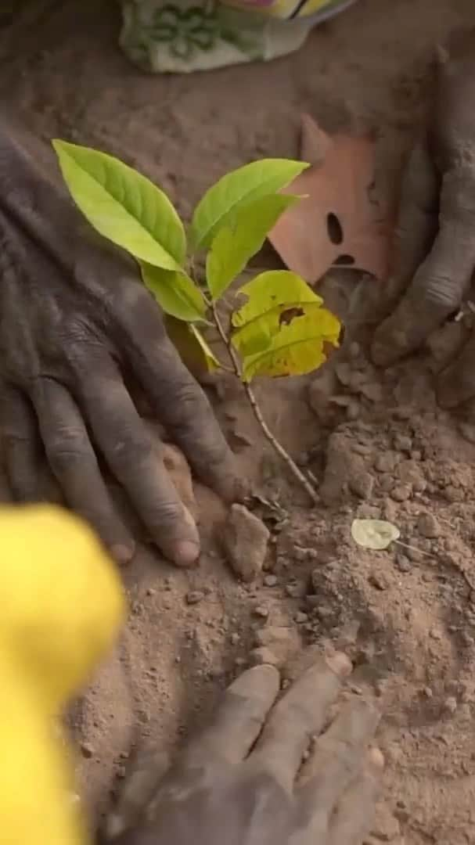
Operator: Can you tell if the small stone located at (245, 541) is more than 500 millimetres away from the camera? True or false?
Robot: True
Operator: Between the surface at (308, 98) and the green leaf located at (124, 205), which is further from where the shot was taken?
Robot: The surface at (308, 98)
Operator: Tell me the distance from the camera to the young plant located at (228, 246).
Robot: ~644 millimetres
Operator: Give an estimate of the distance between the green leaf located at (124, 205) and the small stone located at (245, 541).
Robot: ~144 millimetres
